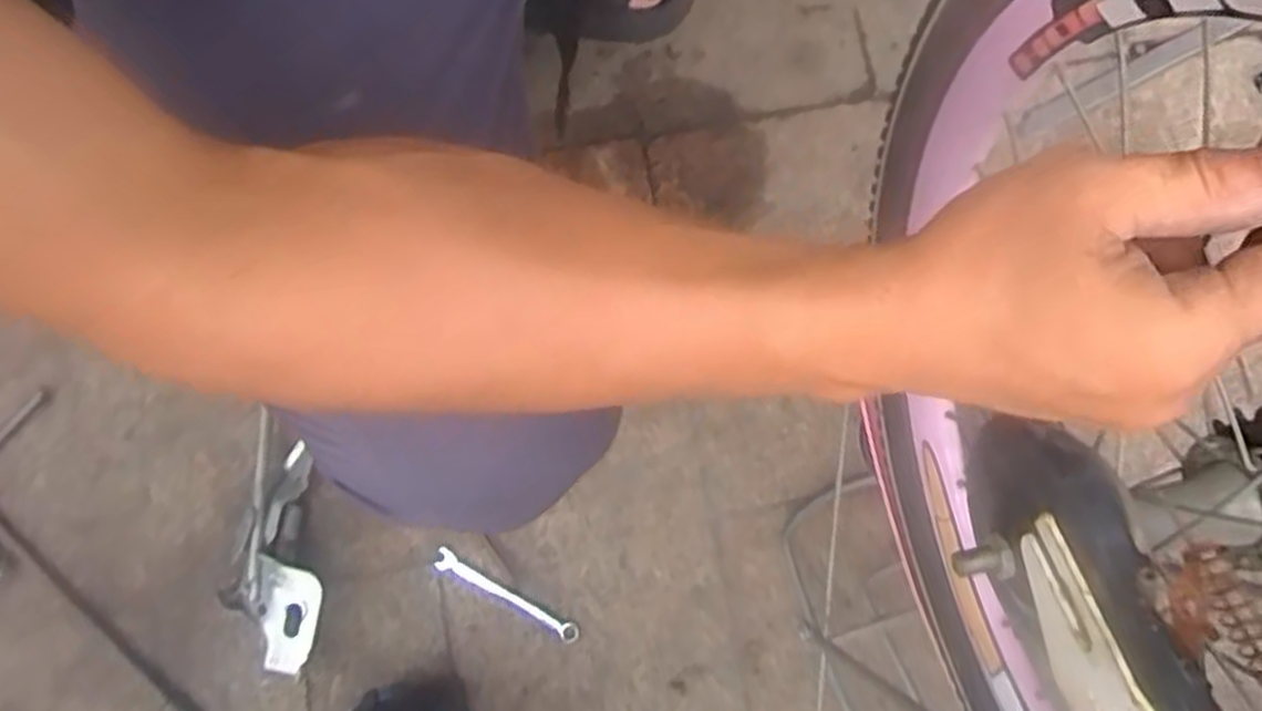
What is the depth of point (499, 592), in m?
0.61
